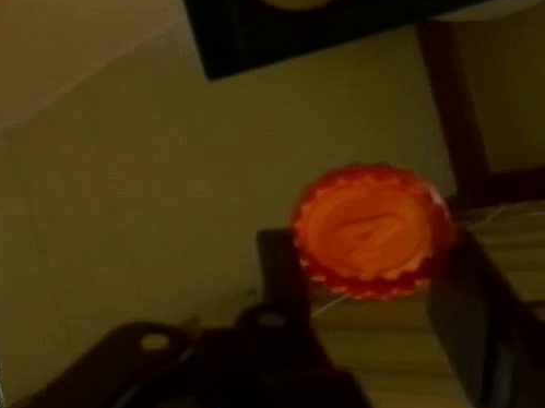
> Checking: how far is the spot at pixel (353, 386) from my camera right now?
10.3 cm
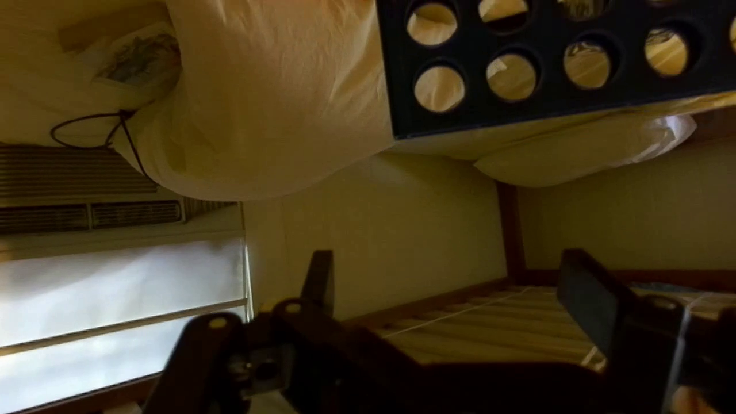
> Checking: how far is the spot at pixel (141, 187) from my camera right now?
117.6 cm
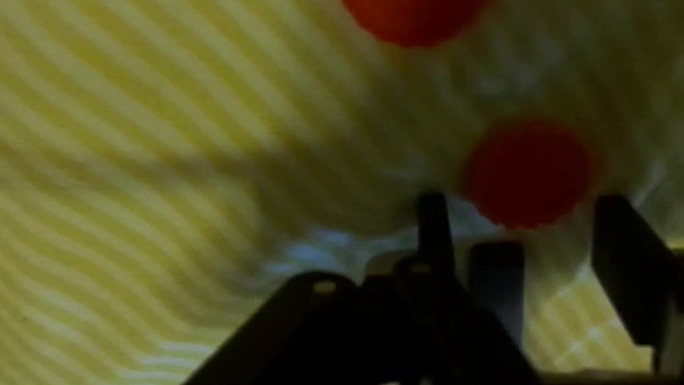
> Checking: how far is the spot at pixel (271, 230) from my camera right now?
16.8 cm
